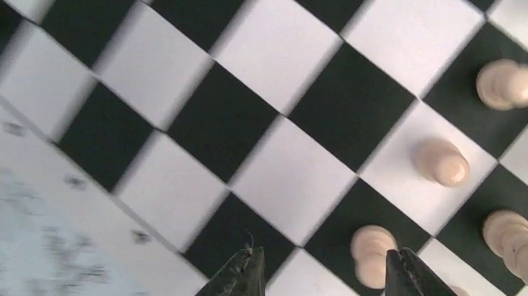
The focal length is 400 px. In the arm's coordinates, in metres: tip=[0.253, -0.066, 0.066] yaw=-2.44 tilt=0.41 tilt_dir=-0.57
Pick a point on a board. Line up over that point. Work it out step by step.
Board: pixel (221, 69)
Going straight down, the gripper lands at: (344, 206)
Offset right in the picture ≈ -0.049 m
Offset up in the picture ≈ 0.054 m
Picture right, in the arm's axes = (cos(yaw), sin(yaw)) = (cos(-2.44), sin(-2.44)) = (-0.764, -0.645)
Picture up, in the arm's axes = (-sin(yaw), cos(yaw)) = (0.645, -0.764)
Move = offset right * picture right + offset up * picture up = -0.049 * (-0.764, -0.645) + 0.054 * (0.645, -0.764) = (0.072, -0.010) m
Target = tip + move = (0.253, -0.066) + (0.072, -0.010) = (0.325, -0.076) m
Length of the move = sqrt(0.072^2 + (-0.010)^2) = 0.073 m
Lined up before the move (within 0.02 m)? 0.073 >= 0.02, so no
